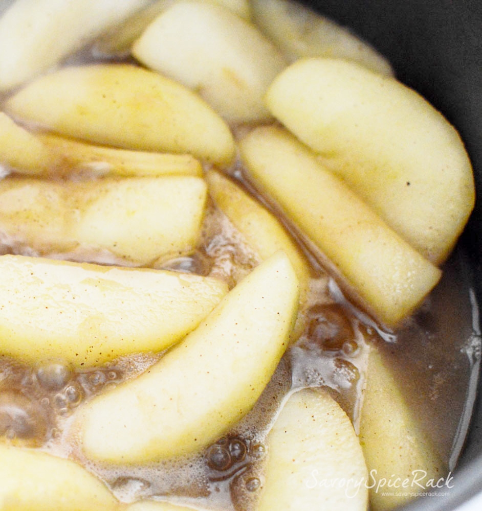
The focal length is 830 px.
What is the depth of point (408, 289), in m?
0.227
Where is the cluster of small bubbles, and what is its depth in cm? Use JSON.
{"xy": [228, 454], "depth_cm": 20.8}
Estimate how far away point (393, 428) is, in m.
0.210
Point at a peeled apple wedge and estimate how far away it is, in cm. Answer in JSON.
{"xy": [125, 111], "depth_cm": 23.8}
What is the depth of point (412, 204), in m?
0.231
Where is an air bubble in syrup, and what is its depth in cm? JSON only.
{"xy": [53, 374], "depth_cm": 21.0}
